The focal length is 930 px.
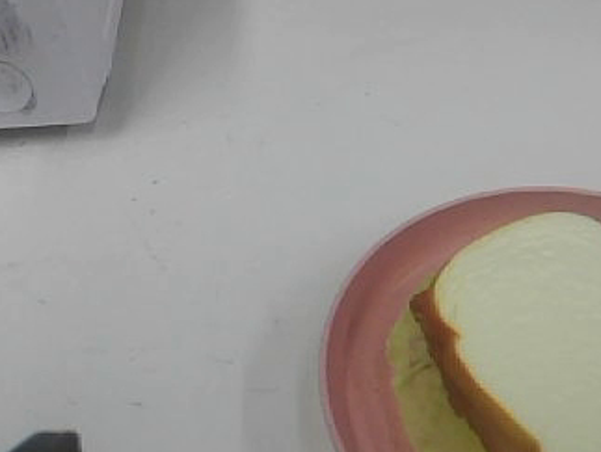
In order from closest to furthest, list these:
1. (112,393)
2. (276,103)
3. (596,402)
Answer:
(596,402) → (112,393) → (276,103)

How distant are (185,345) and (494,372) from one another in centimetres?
15.6

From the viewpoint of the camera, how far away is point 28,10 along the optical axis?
47.8cm

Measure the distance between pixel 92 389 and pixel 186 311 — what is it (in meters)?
0.058

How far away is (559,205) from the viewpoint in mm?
445

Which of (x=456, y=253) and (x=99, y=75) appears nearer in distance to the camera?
(x=456, y=253)

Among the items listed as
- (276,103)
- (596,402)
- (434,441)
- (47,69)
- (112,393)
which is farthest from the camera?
(276,103)

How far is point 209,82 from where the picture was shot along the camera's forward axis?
0.576 meters

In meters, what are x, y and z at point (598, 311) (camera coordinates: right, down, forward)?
(0.120, 0.035, 0.370)

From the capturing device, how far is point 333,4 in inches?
24.59

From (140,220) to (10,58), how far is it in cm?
10.7

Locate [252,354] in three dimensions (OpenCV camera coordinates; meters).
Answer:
(-0.023, 0.060, 0.434)

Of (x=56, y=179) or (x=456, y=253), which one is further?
(x=56, y=179)

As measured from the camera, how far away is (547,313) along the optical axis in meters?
0.371

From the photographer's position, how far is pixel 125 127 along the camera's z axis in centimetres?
55.3

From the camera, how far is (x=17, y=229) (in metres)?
0.502

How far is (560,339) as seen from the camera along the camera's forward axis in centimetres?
36.2

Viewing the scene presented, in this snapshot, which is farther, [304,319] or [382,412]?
[304,319]

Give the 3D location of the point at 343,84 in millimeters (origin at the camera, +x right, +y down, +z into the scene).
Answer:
(26, -86, 566)

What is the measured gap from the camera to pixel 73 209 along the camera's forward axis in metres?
0.509

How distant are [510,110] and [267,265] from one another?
178 millimetres

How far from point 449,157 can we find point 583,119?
0.273 ft

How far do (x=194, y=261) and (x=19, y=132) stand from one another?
0.502 ft
